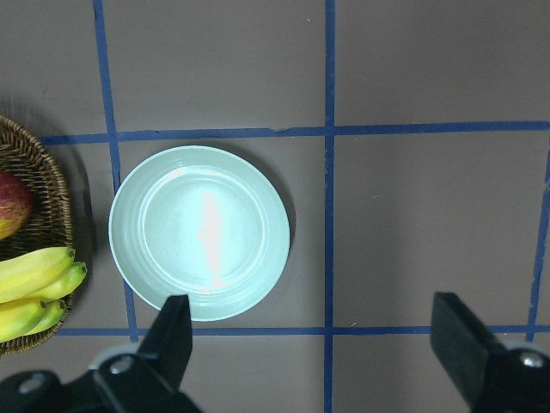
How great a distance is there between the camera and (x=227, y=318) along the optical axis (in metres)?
0.488

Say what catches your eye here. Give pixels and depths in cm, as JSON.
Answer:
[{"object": "basket", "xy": [51, 185], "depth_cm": 44.6}]

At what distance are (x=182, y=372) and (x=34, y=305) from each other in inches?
13.73

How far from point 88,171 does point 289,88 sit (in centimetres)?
24.4

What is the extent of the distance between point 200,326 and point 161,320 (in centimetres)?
39.0

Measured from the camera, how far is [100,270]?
1.574 ft

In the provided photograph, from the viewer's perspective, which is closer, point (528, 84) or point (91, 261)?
point (528, 84)

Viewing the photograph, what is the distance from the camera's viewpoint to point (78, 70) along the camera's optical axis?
432 mm

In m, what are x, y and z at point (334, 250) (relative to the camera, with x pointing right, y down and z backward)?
(0.061, 0.053, -0.465)

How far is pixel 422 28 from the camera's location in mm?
410

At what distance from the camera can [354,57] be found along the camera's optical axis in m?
0.418

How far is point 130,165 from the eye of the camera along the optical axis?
1.481 feet

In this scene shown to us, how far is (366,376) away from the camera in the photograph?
0.499 m

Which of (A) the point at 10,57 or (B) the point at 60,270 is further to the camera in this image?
(A) the point at 10,57

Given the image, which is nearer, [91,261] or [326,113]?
[326,113]

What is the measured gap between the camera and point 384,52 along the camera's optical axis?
416 mm

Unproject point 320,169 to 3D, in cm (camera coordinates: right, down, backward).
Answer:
(4.3, -3.9, -44.5)

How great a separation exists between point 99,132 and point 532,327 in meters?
0.550
